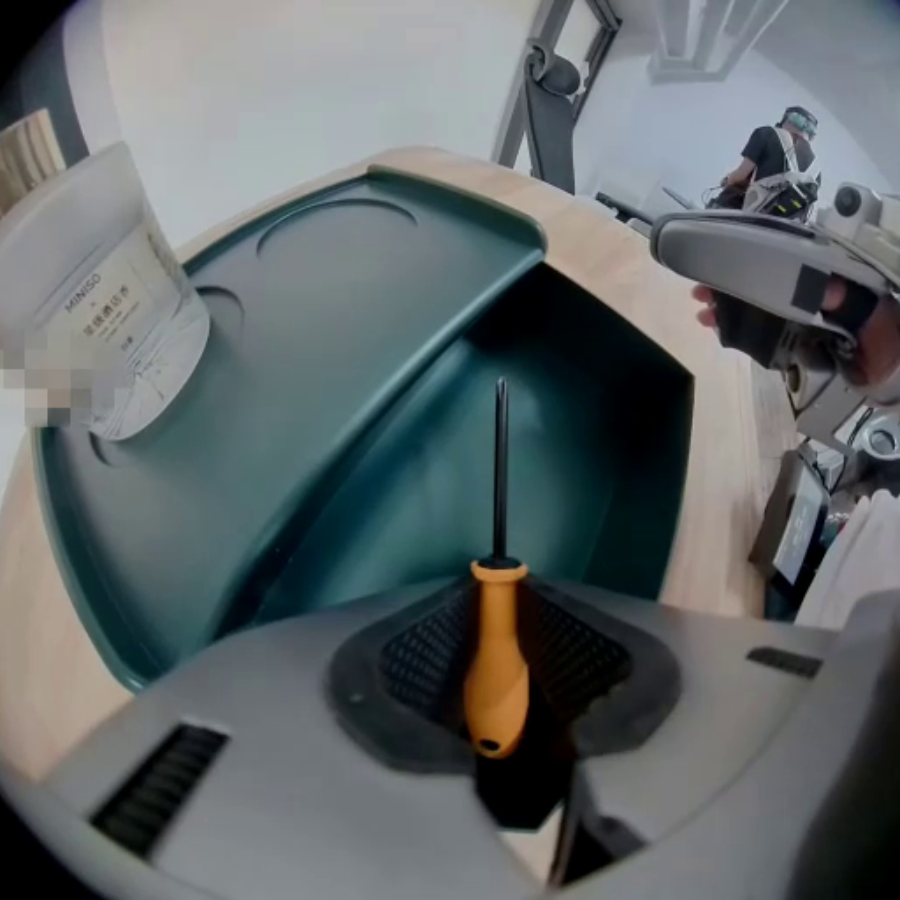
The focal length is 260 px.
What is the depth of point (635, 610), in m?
0.063
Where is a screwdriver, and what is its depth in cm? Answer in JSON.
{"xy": [496, 689], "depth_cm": 8.9}
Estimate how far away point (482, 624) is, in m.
0.096
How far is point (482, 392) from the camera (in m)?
0.152
